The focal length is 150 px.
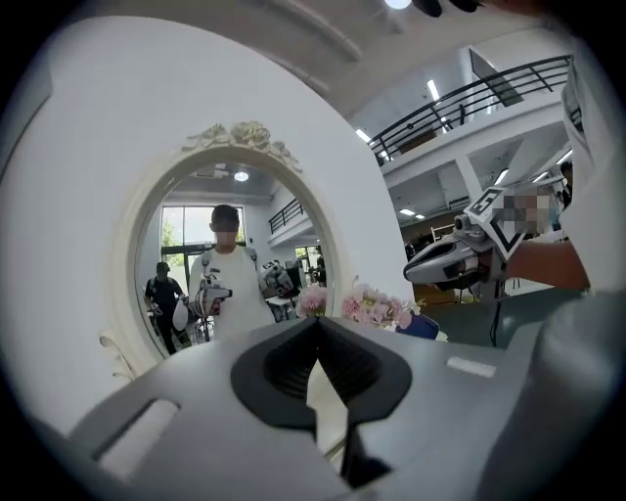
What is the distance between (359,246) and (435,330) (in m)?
0.859

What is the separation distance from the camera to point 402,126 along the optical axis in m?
2.378

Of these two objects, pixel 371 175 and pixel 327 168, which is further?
pixel 371 175

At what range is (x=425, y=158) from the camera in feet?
6.613

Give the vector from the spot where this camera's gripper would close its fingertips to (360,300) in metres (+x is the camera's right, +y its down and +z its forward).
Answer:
(0.092, 0.067, 0.203)

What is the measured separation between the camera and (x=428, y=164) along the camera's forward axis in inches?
79.25

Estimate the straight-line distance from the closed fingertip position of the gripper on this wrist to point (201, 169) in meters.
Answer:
0.382

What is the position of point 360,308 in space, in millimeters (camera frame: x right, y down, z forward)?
(98, 136, 304)

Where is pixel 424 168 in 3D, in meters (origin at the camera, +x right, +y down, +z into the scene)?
(1.933, -1.392, 2.087)

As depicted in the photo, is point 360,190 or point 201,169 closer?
point 201,169

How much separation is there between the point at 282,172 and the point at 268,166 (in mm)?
40

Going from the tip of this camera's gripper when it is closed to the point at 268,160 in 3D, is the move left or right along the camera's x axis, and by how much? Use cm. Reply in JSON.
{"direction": "left", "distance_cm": 13.3}

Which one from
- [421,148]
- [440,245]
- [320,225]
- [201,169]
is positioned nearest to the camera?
[440,245]

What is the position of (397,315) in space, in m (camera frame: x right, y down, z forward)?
(0.182, 0.153, 0.288)

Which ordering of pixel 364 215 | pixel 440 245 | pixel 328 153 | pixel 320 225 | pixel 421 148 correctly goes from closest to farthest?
pixel 440 245 → pixel 320 225 → pixel 328 153 → pixel 364 215 → pixel 421 148

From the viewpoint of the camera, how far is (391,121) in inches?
98.78

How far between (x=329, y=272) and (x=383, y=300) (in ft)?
0.607

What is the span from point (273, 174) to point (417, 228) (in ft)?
17.699

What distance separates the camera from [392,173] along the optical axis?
2589 millimetres

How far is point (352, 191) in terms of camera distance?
595mm

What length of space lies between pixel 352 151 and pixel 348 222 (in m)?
0.538

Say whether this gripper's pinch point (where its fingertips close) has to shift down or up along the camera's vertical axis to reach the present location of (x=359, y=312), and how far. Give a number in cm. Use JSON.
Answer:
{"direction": "down", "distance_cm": 8.9}

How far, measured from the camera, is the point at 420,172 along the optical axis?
216.1cm

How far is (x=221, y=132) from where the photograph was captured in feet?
0.814

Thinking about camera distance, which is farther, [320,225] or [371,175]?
[371,175]

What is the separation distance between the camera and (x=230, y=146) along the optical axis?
270 mm

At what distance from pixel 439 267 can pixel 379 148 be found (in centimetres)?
382.2
